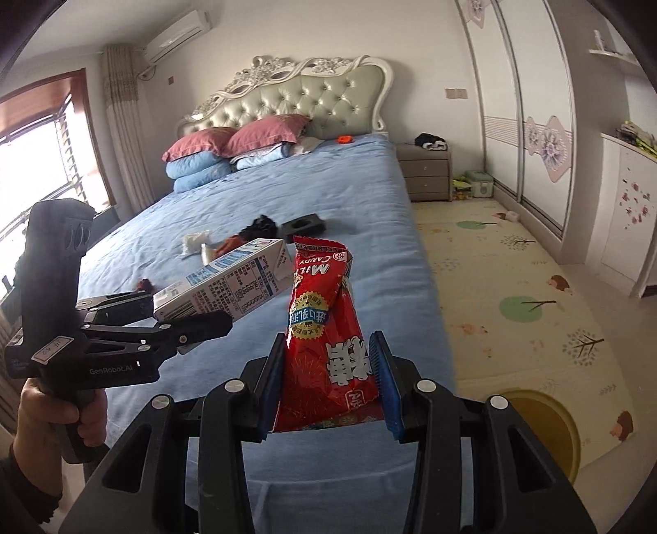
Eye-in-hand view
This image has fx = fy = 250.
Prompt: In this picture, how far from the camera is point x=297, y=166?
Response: Around 111.7 cm

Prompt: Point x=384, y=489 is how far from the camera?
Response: Around 10.5 cm

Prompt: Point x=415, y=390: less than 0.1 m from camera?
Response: Yes

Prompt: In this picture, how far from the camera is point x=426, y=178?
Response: Around 167.4 cm

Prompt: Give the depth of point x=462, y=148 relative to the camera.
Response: Around 177.1 cm

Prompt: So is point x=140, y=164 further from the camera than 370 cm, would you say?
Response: No

